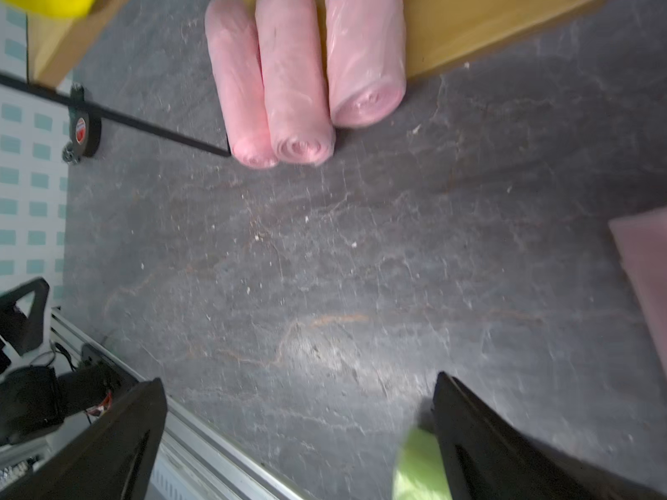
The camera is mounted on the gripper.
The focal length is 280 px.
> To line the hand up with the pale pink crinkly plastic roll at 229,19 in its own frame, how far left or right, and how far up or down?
Left: 5.9 cm, up: 14.1 cm
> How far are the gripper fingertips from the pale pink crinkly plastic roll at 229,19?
About 28.4 cm
